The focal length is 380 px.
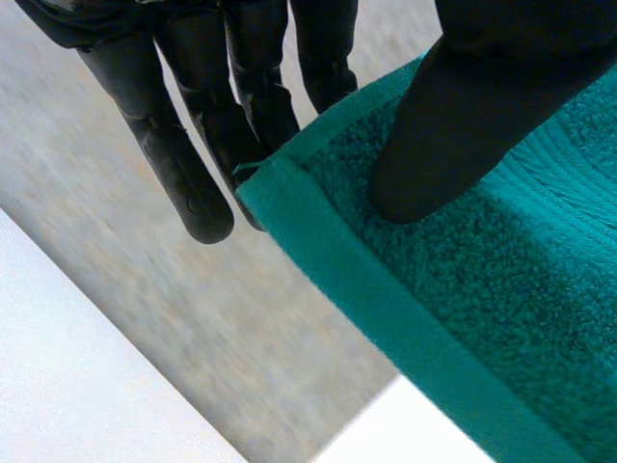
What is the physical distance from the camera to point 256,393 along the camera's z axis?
688 millimetres

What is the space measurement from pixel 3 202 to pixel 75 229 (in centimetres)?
12.7

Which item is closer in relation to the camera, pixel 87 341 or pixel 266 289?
pixel 87 341

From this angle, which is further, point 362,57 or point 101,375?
point 362,57

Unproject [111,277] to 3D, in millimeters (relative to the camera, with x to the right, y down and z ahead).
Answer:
(-349, 75, 663)

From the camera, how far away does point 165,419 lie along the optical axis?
583 mm

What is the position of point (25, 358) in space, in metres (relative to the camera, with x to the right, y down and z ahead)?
(-0.356, 0.155, 0.470)

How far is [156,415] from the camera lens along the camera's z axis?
57.3 centimetres

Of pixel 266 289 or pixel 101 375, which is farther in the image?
pixel 266 289

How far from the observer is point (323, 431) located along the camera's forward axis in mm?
700

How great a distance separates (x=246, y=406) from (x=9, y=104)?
0.671 meters

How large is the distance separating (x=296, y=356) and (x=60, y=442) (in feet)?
1.223

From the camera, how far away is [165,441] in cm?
54.4

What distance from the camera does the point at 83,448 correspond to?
0.446 metres

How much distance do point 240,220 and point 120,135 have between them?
10.09 inches

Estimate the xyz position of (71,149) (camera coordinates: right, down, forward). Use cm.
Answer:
(-41.4, -14.8, 65.5)

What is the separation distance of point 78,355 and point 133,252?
0.191 metres

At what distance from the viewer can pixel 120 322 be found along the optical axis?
0.664 m

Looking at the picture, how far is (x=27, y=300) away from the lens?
1.784ft

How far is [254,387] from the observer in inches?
27.08

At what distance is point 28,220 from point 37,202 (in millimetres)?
35
